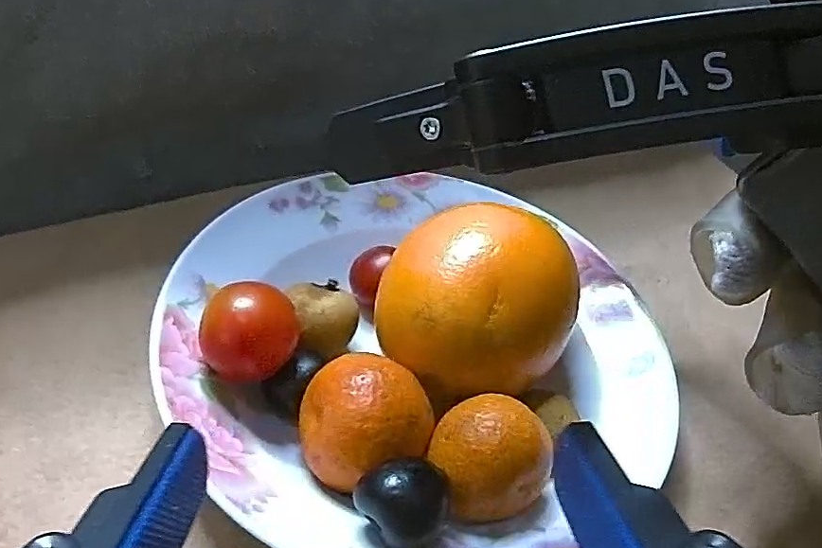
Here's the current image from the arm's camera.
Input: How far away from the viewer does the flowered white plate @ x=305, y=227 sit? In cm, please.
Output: 23.0 centimeters
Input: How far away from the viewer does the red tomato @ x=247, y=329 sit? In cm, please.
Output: 16.1 centimeters
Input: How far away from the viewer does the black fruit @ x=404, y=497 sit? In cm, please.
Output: 13.3 centimeters
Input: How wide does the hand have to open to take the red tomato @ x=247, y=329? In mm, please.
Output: 29 millimeters
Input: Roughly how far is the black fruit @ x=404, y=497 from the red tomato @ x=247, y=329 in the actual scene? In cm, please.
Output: 6.4 centimeters
